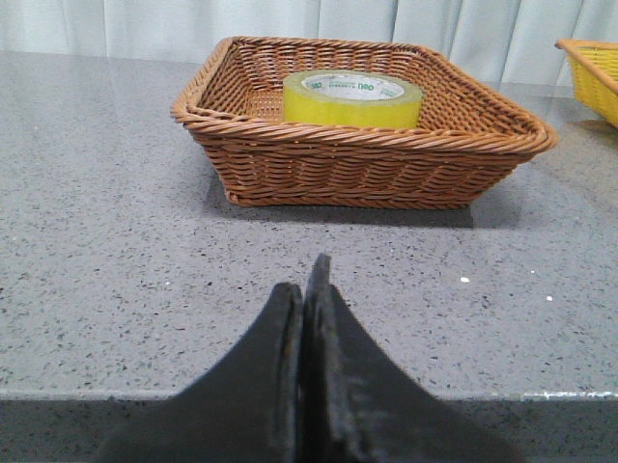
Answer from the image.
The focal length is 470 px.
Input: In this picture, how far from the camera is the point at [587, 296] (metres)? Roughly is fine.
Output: ~0.26 metres
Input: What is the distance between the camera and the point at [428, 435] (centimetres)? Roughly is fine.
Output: ~6 centimetres
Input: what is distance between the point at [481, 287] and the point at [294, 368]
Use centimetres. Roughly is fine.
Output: ~19 centimetres
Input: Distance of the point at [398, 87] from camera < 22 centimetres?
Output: no
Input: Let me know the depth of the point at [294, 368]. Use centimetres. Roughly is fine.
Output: ~9 centimetres
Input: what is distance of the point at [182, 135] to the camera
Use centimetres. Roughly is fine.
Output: ~44 centimetres
